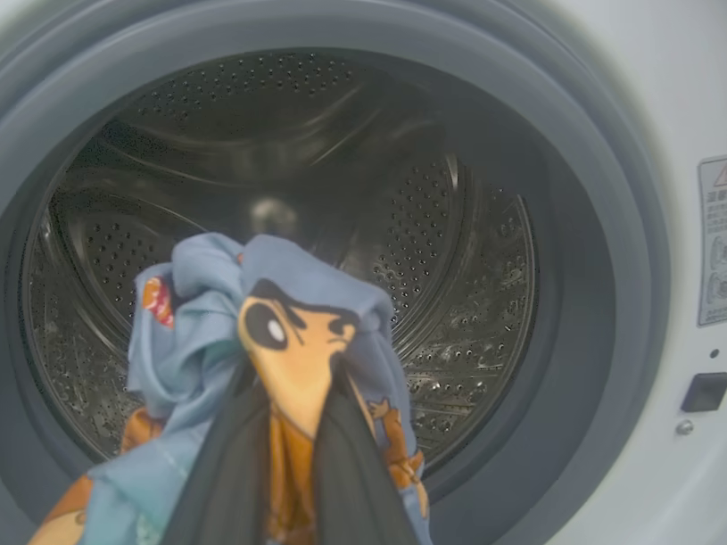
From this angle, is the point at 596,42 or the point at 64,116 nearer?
the point at 64,116

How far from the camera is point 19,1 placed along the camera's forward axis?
0.328 ft

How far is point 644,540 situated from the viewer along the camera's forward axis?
0.270 m

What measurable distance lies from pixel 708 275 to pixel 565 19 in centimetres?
13.4

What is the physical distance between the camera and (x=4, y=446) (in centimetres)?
16.3

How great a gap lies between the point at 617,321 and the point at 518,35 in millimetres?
130

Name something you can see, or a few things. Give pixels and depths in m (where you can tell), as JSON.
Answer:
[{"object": "blue garment", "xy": [267, 313]}, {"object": "black latch socket", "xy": [706, 391], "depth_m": 0.237}, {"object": "drum", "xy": [463, 242]}]

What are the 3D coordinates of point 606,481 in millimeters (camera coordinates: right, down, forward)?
(125, 109, 250)

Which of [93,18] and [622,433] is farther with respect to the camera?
[622,433]

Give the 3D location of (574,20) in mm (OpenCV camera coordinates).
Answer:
(69, -82, 146)

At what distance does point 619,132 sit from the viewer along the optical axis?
0.546 feet

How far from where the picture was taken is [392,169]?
0.463m

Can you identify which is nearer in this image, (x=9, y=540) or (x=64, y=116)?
(x=64, y=116)

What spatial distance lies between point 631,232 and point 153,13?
188 mm

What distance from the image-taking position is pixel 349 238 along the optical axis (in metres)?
0.485

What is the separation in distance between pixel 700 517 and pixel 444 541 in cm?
13.8

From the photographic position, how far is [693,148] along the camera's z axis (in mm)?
180

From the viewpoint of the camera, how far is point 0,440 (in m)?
0.160
